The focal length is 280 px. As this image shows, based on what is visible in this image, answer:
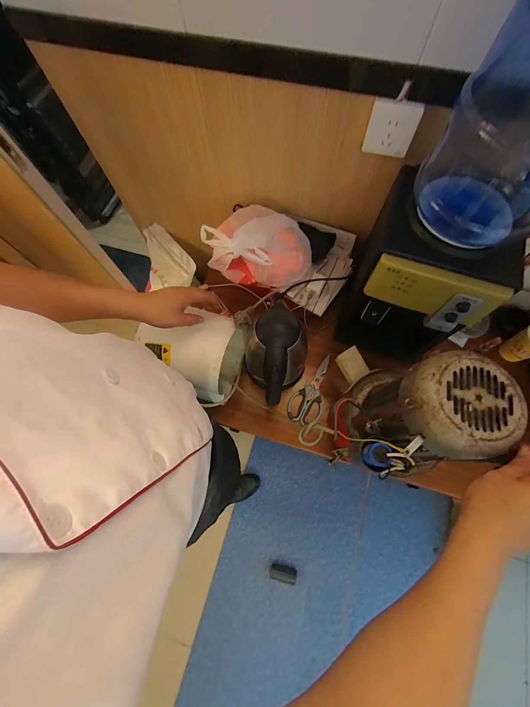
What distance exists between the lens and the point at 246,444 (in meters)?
1.46

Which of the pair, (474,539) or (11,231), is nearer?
(474,539)

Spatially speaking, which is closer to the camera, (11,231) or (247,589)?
(247,589)

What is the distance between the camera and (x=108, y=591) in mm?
177

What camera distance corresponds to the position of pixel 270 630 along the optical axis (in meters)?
1.18

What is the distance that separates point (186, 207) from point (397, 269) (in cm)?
73.8

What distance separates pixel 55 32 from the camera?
1.823ft

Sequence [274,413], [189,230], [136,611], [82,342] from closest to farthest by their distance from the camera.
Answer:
[136,611], [82,342], [274,413], [189,230]

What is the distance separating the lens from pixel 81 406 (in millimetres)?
225

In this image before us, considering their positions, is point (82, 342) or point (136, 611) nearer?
point (136, 611)

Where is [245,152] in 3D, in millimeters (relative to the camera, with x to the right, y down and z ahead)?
(-48, -500, 707)

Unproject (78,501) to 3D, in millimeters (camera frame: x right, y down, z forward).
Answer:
(-118, 93, 179)

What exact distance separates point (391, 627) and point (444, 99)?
0.77m

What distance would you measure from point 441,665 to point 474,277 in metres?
0.49

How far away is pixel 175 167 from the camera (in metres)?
0.81

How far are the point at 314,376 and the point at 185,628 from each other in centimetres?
120.0

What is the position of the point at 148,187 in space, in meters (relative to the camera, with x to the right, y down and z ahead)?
(-0.373, -0.530, 0.902)

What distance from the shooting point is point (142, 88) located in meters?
0.62

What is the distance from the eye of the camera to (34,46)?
59.6cm

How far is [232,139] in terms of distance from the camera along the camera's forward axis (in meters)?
0.68

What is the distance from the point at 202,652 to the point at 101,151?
1.85 m

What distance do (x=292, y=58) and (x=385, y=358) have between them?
670mm

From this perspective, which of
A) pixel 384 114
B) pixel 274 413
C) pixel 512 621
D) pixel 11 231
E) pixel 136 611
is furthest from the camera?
pixel 11 231
